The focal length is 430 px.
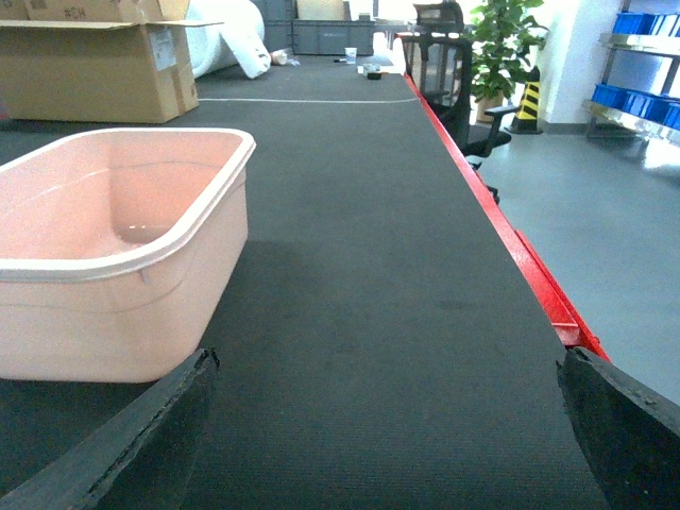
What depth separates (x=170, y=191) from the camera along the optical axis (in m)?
0.564

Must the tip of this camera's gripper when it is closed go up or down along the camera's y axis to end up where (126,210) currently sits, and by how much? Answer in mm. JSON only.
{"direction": "up", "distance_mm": 97}

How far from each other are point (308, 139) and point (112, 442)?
104.7 cm

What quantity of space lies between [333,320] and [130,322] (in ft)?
0.668

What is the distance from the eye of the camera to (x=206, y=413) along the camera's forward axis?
0.321 ft

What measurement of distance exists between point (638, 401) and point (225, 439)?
31.8 centimetres

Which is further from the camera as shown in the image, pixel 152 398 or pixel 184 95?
pixel 184 95

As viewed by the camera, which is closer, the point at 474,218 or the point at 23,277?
the point at 23,277

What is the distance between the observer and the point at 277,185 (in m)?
0.800

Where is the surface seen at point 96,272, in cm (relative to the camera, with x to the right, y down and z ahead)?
(-15.8, 0.4, 26.6)

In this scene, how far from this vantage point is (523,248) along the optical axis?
0.596m

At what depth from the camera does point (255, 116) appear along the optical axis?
4.194 feet

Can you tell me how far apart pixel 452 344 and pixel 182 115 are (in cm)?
119.7

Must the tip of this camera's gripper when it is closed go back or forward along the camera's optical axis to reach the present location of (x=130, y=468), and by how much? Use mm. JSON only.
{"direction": "back", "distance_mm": 30}

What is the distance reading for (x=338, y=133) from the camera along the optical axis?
112.1 cm

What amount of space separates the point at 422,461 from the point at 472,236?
0.382 m

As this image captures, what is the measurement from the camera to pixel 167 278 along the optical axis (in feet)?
1.026

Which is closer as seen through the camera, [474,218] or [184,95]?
[474,218]

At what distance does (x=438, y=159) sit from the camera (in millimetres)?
931

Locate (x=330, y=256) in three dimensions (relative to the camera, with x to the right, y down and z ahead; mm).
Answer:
(-22, -12, 571)

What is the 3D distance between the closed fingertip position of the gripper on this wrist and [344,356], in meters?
0.314

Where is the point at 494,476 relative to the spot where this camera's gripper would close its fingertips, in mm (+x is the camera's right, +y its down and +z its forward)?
(98, 131, 208)

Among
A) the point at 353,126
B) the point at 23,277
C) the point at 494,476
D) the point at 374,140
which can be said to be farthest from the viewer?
the point at 353,126

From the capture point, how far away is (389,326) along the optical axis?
1.458 ft

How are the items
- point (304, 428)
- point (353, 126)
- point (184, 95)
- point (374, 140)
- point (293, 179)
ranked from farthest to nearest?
point (184, 95) → point (353, 126) → point (374, 140) → point (293, 179) → point (304, 428)

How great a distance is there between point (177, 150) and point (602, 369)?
554 millimetres

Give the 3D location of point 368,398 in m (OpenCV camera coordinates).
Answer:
(0.018, 0.115, 0.365)
